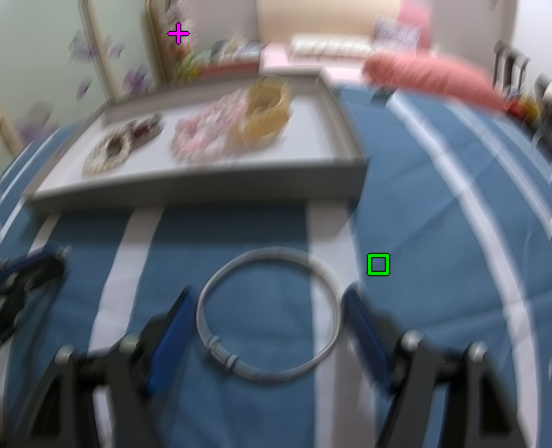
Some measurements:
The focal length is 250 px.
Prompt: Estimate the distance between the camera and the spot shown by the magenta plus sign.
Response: 140.5 cm

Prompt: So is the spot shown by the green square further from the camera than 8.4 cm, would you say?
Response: Yes

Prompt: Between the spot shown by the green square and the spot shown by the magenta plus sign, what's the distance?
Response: 213.7 cm

